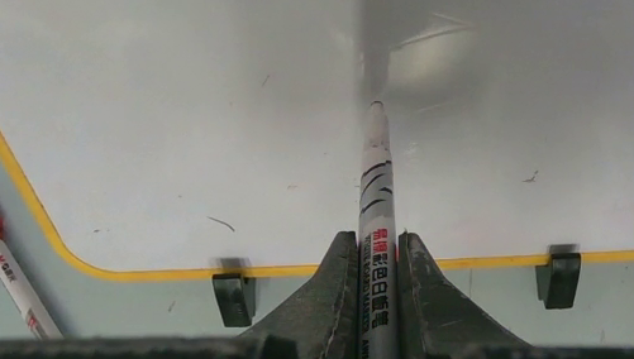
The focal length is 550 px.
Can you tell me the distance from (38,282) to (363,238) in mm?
230

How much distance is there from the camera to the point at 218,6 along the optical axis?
0.19m

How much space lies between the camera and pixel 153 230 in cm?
25.2

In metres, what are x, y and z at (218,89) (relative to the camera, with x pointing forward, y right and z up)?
(0.208, -0.036, 0.033)

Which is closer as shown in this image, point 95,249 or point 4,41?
point 4,41

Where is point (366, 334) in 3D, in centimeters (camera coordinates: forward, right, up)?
(10.3, 1.0, -2.9)

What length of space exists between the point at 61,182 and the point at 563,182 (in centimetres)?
21.0

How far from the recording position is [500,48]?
0.617ft

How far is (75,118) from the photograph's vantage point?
219mm

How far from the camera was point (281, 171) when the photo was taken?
9.00 inches

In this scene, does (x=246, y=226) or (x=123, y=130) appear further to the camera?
(x=246, y=226)

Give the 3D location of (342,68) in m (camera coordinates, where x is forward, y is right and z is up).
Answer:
(0.199, 0.010, 0.040)

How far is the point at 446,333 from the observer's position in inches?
3.10

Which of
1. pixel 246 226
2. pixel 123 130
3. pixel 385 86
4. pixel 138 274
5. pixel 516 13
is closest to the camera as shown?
pixel 516 13

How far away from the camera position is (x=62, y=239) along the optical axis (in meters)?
0.26

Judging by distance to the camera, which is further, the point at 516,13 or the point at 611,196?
the point at 611,196

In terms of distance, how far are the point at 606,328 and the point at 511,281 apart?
52 millimetres

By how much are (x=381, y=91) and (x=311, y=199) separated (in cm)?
5.9

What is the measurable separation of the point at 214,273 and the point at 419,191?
10.7 cm

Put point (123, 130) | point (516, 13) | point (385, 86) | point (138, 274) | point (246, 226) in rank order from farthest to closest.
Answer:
1. point (138, 274)
2. point (246, 226)
3. point (123, 130)
4. point (385, 86)
5. point (516, 13)

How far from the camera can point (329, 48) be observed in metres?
0.19

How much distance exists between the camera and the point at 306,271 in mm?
261

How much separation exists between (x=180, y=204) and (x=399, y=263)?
0.463ft
